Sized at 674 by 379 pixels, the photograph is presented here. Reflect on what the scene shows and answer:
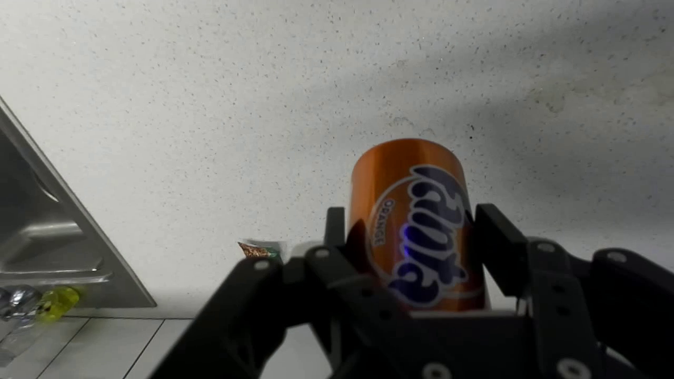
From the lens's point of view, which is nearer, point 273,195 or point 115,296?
point 273,195

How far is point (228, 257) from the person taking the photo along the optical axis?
1.915 feet

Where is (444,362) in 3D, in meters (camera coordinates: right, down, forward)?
(0.020, 0.033, 0.073)

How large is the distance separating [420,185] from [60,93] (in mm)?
519

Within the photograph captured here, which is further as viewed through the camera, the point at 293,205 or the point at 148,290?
the point at 148,290

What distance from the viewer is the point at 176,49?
411 millimetres

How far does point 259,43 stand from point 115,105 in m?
0.216

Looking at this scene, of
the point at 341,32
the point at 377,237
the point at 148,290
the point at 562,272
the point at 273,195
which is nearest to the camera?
the point at 562,272

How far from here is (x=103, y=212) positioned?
593 millimetres

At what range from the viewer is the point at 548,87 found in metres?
0.346

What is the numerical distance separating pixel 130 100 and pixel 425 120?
347mm

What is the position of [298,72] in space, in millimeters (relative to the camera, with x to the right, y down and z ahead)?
(-41, -119, 392)

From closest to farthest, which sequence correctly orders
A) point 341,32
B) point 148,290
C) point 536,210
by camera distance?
point 341,32 < point 536,210 < point 148,290

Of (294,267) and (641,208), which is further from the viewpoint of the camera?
(641,208)

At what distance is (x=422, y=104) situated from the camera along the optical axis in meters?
0.382

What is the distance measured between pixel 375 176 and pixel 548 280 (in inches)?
3.08

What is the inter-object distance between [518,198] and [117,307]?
72.0 cm

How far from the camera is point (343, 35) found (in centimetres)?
36.2

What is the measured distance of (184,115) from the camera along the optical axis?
1.494ft

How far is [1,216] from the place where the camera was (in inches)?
30.00

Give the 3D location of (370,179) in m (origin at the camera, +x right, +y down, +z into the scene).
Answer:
(0.013, -0.004, 0.162)

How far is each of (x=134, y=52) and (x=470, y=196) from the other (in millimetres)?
403

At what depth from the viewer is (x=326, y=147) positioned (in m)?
0.434
